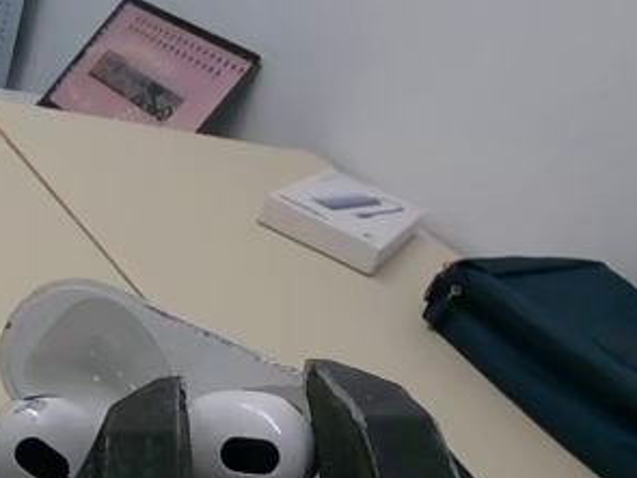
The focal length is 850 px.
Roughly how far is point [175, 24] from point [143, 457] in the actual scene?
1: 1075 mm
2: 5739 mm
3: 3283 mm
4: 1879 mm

1: 1075 mm

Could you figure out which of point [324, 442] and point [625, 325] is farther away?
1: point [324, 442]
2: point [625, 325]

2: point [625, 325]

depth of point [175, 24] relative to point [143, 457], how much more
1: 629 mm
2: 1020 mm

2: 1020 mm

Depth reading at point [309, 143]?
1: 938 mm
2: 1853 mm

1: 938 mm

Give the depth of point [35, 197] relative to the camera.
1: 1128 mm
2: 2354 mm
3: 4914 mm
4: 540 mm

4: 540 mm

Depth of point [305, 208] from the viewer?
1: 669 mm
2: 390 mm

1: 669 mm

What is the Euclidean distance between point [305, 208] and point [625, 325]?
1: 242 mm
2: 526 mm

1: 242 mm

